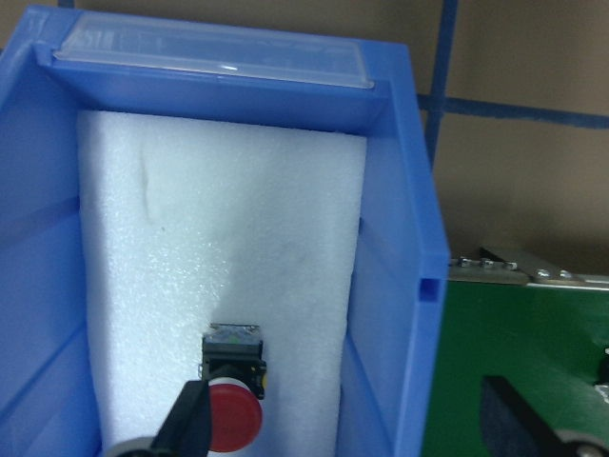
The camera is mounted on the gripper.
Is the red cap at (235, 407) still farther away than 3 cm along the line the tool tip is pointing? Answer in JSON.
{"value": true}

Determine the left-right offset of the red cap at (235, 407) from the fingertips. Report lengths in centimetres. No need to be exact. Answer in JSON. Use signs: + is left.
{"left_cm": 5}

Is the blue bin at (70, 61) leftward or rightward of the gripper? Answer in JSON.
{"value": "left"}

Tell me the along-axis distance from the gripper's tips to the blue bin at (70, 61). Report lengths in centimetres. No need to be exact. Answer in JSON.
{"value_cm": 7}

